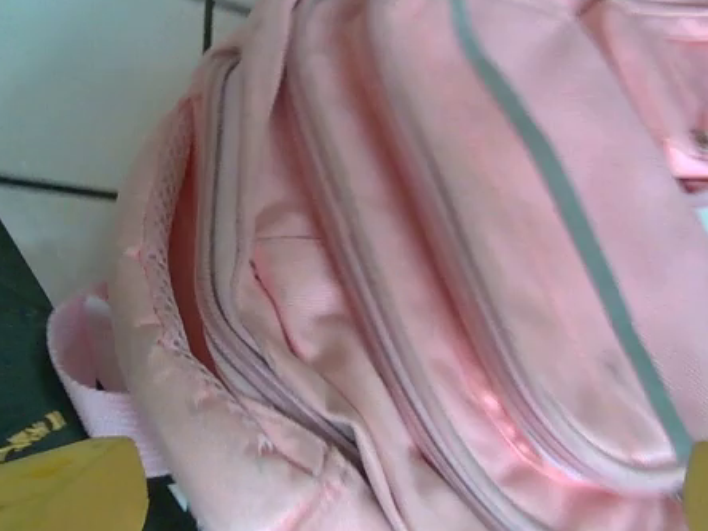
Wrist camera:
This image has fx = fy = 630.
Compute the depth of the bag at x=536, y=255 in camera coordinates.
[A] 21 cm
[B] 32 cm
[A] 21 cm

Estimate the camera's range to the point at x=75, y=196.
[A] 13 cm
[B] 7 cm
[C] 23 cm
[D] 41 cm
[C] 23 cm

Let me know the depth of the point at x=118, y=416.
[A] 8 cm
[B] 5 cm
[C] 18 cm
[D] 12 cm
[C] 18 cm

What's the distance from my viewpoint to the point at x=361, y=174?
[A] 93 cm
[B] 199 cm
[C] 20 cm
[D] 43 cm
[C] 20 cm

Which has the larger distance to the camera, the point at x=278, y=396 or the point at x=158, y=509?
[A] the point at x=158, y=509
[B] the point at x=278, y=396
[A] the point at x=158, y=509

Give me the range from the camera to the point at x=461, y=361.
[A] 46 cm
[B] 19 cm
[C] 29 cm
[B] 19 cm

